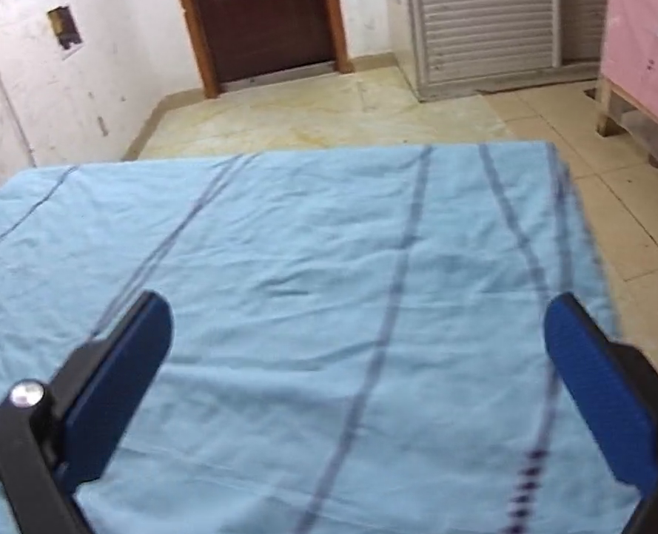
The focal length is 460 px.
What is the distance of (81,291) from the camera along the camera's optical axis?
0.948 ft

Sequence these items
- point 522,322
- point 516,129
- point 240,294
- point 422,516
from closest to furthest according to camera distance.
point 422,516 < point 522,322 < point 240,294 < point 516,129

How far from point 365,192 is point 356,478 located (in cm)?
19.7

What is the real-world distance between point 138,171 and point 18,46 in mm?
1458

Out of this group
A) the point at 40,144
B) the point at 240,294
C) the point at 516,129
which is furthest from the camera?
the point at 516,129

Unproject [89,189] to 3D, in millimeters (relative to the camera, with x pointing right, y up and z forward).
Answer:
(-232, 64, 393)

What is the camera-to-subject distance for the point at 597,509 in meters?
0.138

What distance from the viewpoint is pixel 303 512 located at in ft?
0.547

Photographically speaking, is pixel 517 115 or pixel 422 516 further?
pixel 517 115

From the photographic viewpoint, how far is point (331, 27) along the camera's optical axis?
2.414m

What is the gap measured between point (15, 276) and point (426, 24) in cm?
201.3

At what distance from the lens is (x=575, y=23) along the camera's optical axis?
1.835m

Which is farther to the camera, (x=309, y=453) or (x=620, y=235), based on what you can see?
(x=620, y=235)

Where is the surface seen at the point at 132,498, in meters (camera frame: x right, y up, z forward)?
(-0.089, -0.110, 0.176)

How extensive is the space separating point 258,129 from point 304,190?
1992 mm

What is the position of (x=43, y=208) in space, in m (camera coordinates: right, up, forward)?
(-0.284, 0.043, 0.385)

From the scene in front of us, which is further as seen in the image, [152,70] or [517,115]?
[152,70]

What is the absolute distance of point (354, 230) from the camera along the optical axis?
0.289 meters

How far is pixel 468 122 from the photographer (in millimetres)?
1889

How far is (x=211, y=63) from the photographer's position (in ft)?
8.349

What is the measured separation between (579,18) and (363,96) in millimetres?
1249

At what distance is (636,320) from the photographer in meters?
0.997

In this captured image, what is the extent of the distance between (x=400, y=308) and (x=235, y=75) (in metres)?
2.766
